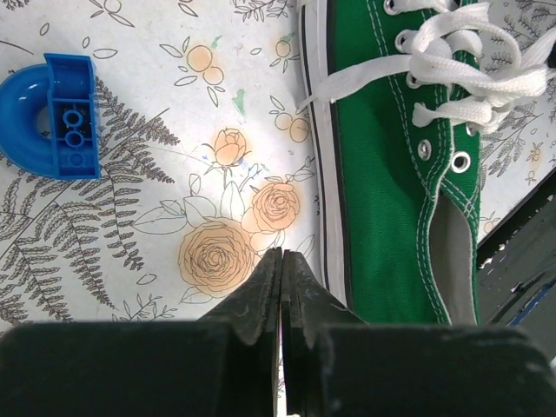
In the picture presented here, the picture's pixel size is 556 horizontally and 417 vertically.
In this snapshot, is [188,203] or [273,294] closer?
[273,294]

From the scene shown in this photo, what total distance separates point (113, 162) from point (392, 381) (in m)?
0.172

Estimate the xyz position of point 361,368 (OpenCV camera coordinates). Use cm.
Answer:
(0.7, 1.3, 3.0)

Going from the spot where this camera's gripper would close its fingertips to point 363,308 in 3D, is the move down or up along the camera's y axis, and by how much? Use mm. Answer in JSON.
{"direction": "down", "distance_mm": 31}

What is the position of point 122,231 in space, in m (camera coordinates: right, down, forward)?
(-0.074, 0.011, 0.180)

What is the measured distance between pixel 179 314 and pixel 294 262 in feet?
0.323

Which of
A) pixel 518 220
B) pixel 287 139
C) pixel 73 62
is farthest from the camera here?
pixel 518 220

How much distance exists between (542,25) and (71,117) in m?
0.294

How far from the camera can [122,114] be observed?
0.570ft

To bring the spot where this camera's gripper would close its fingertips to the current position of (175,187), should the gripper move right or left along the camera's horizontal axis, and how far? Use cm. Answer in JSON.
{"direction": "left", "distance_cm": 5.3}

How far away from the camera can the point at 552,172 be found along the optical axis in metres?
0.271

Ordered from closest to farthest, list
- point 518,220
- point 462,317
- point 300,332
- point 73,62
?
point 300,332, point 73,62, point 462,317, point 518,220

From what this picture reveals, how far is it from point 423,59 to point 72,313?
192 millimetres

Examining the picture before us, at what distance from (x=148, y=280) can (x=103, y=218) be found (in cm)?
3.7

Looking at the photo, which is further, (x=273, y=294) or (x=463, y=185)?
(x=463, y=185)

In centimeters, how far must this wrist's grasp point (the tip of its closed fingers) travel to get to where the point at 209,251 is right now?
6.0

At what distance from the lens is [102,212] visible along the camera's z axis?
0.176 metres

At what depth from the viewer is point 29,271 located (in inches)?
6.70

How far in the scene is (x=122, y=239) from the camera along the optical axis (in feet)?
0.594

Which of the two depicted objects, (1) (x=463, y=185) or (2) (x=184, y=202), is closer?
(1) (x=463, y=185)

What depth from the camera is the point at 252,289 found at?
0.098 meters

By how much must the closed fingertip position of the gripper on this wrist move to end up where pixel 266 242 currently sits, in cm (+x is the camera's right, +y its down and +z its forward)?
(-1.0, -0.2, 5.5)

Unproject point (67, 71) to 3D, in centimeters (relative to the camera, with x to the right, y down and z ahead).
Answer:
(-8.4, -5.5, 15.2)

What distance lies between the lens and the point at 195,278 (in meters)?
0.195

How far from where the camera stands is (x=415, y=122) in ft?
0.539

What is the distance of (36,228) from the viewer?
0.554ft
